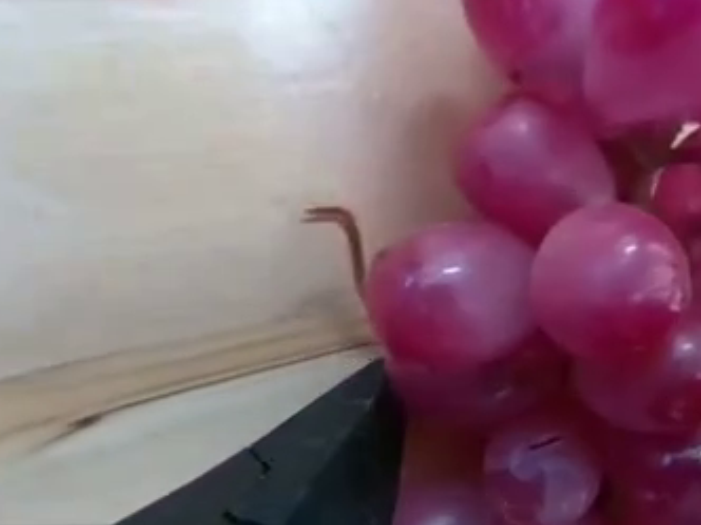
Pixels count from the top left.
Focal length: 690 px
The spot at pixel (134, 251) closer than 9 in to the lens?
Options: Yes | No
Yes
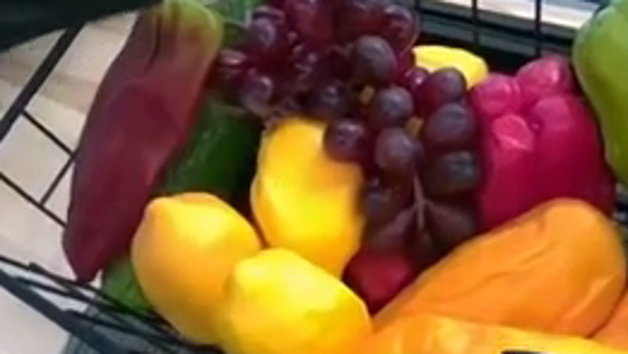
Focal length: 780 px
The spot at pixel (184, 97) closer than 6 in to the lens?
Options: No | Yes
No
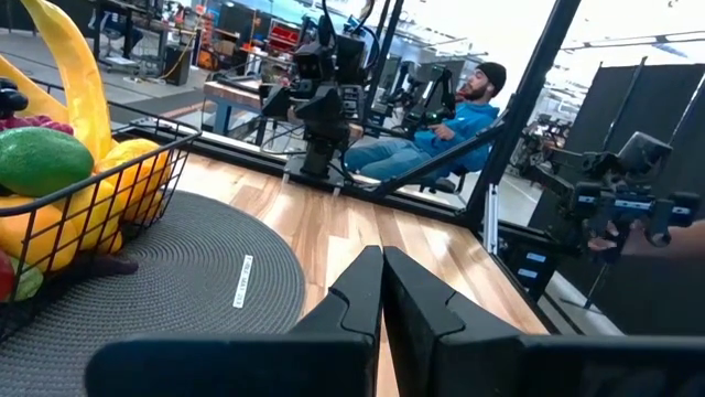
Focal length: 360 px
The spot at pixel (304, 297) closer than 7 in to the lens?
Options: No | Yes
No
